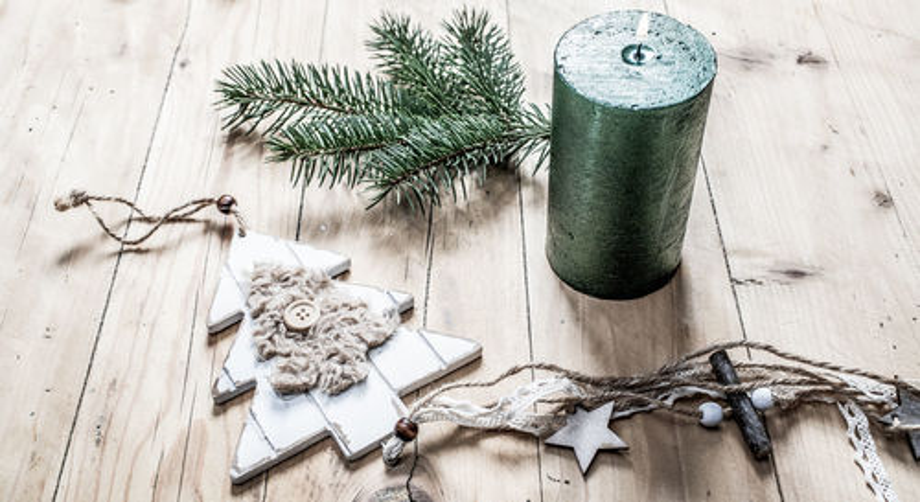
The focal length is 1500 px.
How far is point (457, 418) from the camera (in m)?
0.702
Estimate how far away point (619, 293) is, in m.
0.753
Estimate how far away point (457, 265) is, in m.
0.775
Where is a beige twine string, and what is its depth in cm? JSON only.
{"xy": [144, 217], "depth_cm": 79.8}
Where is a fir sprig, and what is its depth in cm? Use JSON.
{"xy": [394, 113], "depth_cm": 79.8}
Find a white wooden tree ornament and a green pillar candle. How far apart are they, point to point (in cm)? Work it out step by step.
White wooden tree ornament: at (317, 407), depth ≈ 71.1 cm
Green pillar candle: at (624, 151), depth ≈ 68.5 cm
Gap across the image ≈ 18.7 cm
Depth gap = 71.1 - 68.5 = 2.6 cm
Straight-line distance = √(gap across the image² + depth gap²) = √(18.7² + 2.6²) = 18.9 cm
